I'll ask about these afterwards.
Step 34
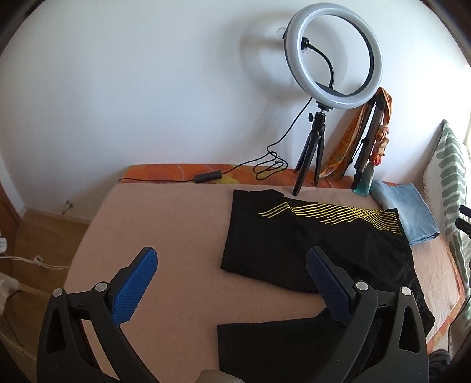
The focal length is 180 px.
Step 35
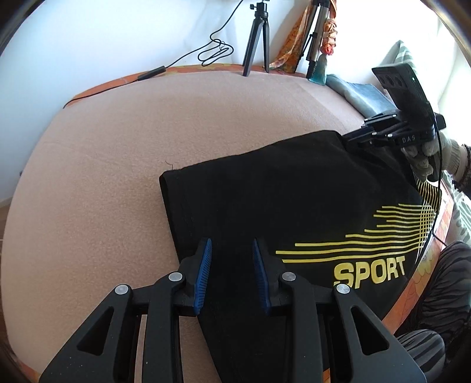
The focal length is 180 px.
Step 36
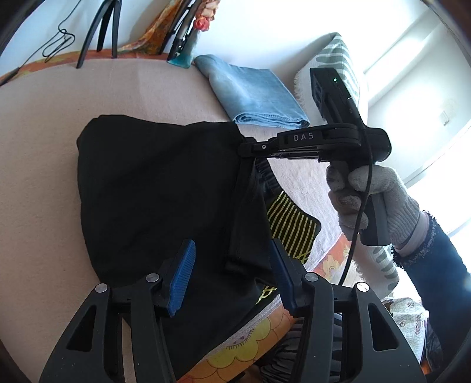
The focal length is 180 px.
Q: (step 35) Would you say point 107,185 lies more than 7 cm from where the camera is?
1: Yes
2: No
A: 1
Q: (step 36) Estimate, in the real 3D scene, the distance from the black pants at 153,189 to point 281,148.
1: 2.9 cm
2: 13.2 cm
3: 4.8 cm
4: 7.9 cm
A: 2
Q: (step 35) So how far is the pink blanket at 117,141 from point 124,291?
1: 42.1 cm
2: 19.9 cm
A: 2
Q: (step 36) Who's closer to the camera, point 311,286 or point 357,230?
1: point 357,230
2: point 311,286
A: 2
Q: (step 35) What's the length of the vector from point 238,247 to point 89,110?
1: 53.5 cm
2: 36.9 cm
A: 2
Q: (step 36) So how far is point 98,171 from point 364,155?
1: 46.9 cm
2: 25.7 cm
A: 2
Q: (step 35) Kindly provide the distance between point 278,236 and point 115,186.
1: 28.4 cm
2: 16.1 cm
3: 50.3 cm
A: 2
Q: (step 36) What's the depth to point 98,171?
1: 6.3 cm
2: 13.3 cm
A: 2
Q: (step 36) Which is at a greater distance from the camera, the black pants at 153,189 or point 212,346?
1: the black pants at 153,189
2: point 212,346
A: 1
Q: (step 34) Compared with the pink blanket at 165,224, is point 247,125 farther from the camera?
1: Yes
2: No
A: 1
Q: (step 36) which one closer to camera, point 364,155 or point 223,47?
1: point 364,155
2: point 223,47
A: 1
